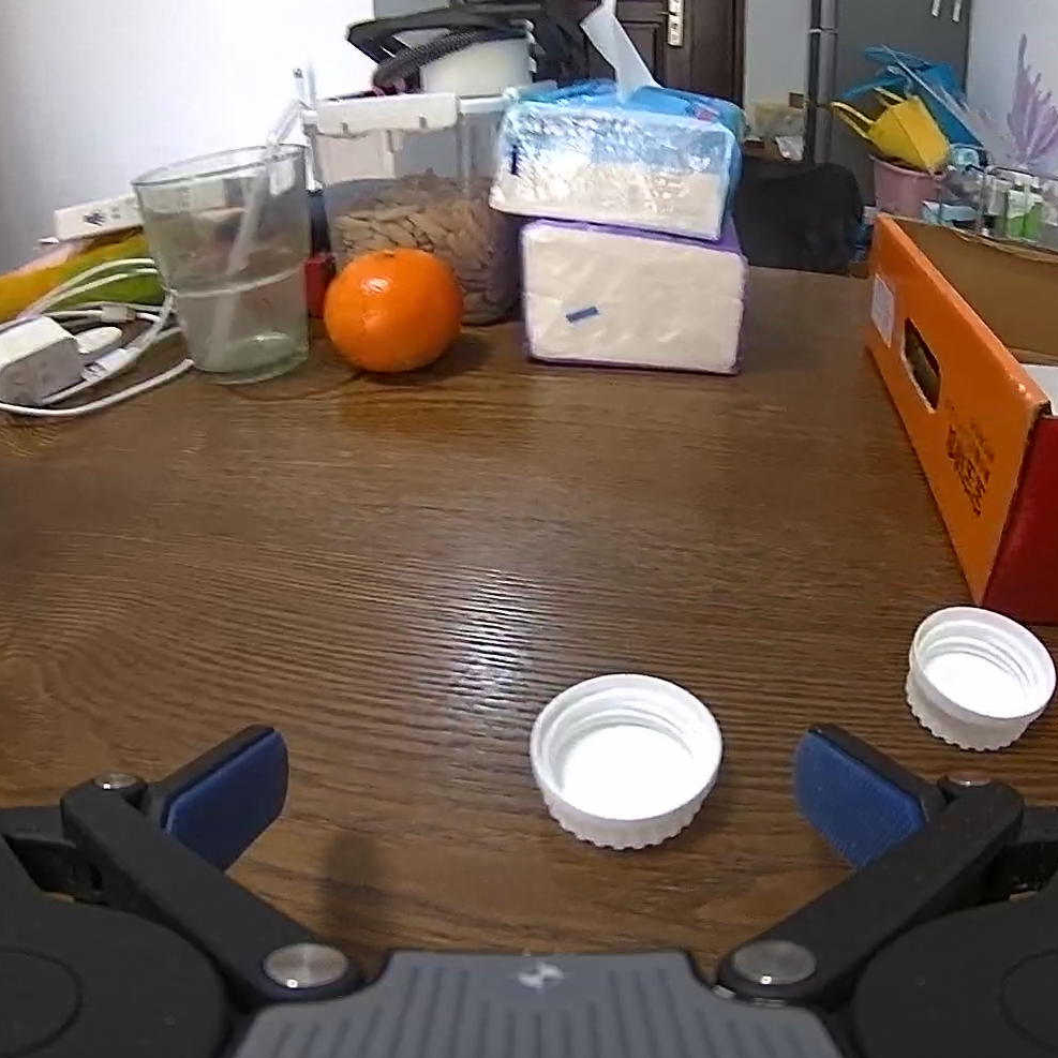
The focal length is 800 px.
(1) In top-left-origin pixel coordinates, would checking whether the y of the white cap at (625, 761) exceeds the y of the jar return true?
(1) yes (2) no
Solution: 1
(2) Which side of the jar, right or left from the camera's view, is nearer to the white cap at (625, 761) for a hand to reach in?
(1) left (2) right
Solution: 2
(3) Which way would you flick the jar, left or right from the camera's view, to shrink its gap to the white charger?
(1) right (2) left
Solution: 2
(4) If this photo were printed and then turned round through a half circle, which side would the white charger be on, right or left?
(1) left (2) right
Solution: 2
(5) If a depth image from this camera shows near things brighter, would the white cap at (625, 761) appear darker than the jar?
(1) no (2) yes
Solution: 1
